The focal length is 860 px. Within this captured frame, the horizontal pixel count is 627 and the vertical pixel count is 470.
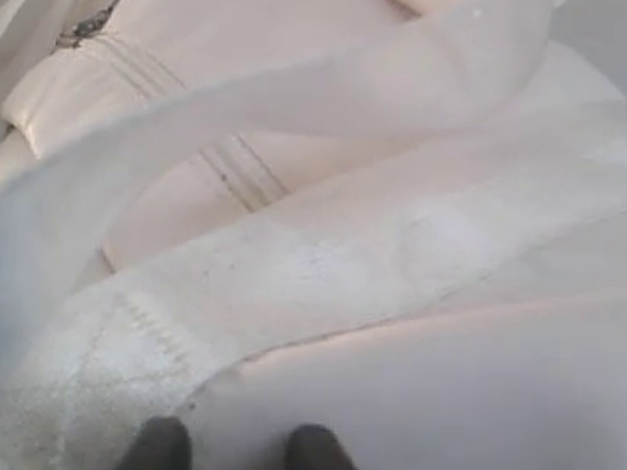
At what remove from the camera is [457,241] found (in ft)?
0.527

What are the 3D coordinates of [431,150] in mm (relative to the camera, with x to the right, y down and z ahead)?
(24, -18, 183)

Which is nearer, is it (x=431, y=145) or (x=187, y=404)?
(x=187, y=404)

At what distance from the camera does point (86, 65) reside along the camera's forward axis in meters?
0.236

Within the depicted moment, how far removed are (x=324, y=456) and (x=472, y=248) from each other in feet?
0.216

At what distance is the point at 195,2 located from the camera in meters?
0.244

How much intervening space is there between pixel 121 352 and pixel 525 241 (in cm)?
7.6

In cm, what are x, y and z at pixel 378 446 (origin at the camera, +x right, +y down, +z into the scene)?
(0.9, 3.0, 12.2)

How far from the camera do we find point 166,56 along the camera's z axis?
0.730 feet

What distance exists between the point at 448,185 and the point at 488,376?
2.24 inches

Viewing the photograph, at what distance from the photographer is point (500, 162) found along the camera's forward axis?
181 millimetres

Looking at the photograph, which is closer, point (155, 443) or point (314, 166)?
point (155, 443)

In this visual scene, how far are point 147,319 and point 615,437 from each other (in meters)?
0.072

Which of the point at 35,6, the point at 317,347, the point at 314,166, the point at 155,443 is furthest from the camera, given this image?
the point at 35,6

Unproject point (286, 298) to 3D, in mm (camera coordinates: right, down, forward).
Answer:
(-5, 11, 146)

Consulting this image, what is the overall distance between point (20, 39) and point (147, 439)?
236 mm

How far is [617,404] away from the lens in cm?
12.1

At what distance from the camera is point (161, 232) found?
16.8 centimetres

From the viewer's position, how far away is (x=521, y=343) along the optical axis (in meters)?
0.129

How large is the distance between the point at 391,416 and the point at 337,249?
0.041 m

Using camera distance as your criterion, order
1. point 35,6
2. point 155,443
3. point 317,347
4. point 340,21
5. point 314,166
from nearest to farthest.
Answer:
point 155,443
point 317,347
point 314,166
point 340,21
point 35,6

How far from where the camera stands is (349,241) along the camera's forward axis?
6.27 inches

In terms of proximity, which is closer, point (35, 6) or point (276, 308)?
point (276, 308)
